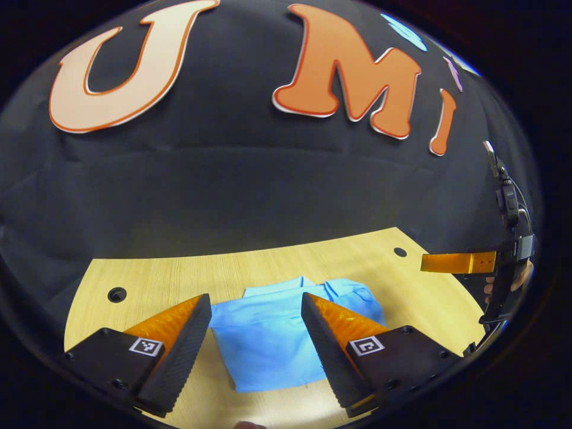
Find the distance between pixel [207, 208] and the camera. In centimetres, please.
34.5 cm
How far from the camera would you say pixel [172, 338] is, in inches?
2.7 in
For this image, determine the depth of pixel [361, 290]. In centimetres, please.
40.1 cm
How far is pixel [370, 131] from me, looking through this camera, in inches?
13.2 in
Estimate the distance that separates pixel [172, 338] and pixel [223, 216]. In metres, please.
0.321 m
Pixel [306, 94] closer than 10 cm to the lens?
No
